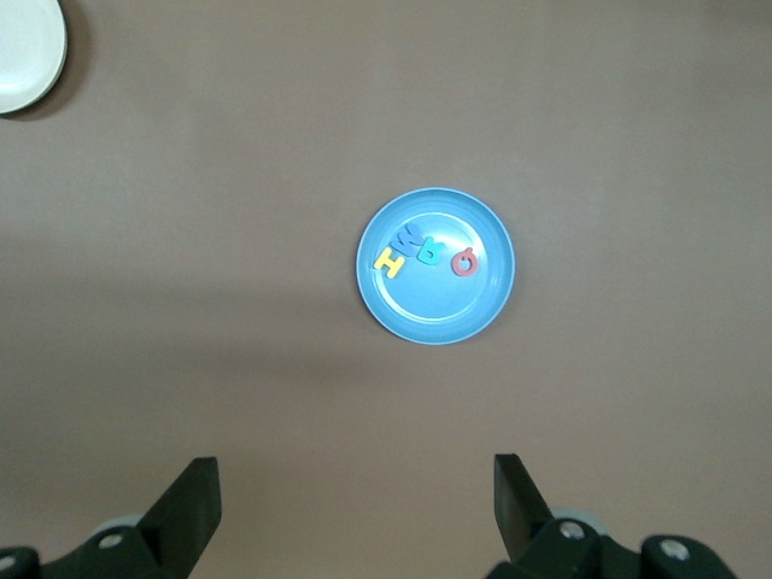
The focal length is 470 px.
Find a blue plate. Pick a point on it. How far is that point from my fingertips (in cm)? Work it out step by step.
Where the fingertips would meet: pixel (357, 461), depth ≈ 16.4 cm
Blue plate: pixel (436, 256), depth ≈ 60.2 cm
Ahead = object depth − fingertip depth = 60.2 − 16.4 = 43.8 cm
Right of the fingertips ≈ 7.2 cm
Down from the fingertips ≈ -10.5 cm
Distance = √(ahead² + right² + down²) = √(43.8² + 7.2² + (-10.5)²) = 45.6 cm
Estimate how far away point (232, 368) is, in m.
0.630
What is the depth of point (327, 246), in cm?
61.1
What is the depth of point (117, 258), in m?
0.621
